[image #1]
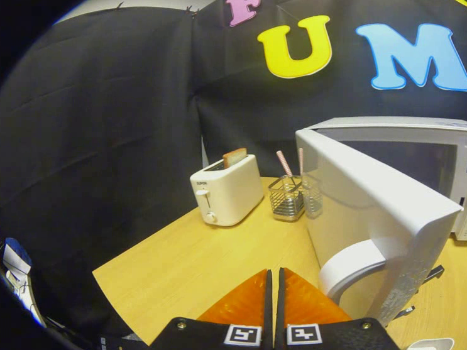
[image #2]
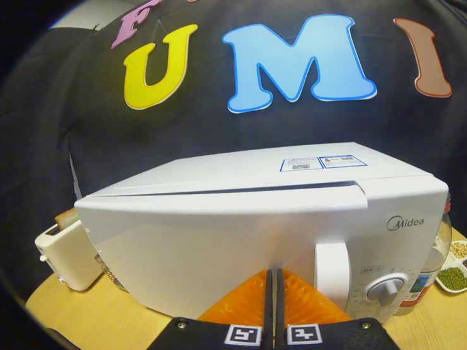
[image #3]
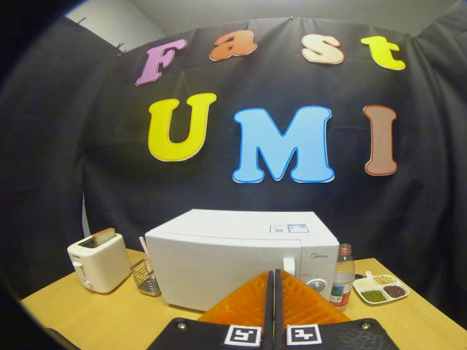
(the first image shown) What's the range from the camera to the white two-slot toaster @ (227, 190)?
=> It's about 49.3 cm away.
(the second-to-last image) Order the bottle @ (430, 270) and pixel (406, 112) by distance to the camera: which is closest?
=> That would be the bottle @ (430, 270).
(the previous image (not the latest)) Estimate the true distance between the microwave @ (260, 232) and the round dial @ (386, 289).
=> About 12.1 cm.
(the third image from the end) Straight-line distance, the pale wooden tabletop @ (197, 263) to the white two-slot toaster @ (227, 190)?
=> 20.8 cm
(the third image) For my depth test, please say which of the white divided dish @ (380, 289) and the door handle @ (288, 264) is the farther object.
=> The white divided dish.
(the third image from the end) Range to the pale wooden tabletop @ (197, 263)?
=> About 39.1 cm.
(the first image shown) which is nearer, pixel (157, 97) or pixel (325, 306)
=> Should be pixel (325, 306).
